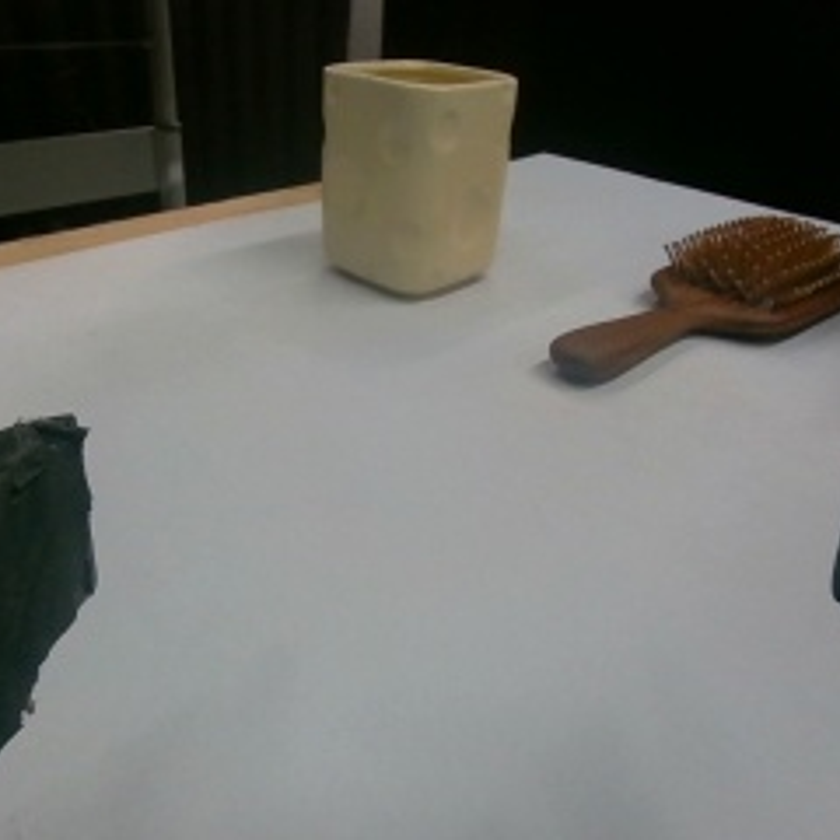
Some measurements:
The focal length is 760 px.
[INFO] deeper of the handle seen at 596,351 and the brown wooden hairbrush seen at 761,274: brown wooden hairbrush
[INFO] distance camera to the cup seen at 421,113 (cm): 36.1
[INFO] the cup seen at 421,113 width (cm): 9.9
